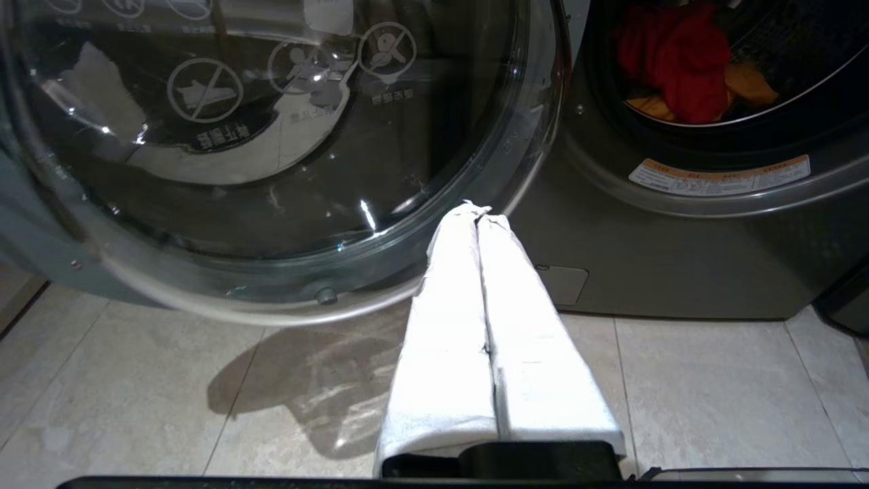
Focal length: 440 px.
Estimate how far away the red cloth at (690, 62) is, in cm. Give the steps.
True size ≈ 16.0 cm
Opposite edges: (622, 67), (728, 60)
Size in the image = √((728 - 622)² + (67 - 60)²) = 106 px
Depth = focal length × true size / size in the image = 440 × 16.0 / 106 = 66.4 cm
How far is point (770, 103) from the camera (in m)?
0.712
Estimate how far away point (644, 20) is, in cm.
72.0
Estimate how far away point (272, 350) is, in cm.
81.3
